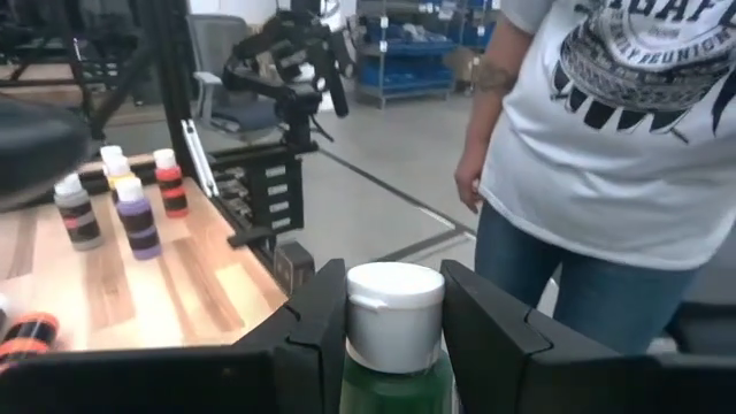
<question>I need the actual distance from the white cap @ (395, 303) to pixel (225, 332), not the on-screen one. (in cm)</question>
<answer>33.0 cm.</answer>
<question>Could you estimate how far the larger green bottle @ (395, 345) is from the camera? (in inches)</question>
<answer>3.5 in.</answer>
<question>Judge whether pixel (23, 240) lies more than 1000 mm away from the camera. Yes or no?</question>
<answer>No.</answer>
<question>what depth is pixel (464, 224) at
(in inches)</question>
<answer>89.6 in.</answer>
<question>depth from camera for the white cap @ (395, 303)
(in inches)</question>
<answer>3.5 in.</answer>
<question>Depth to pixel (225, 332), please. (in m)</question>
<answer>0.367 m.</answer>
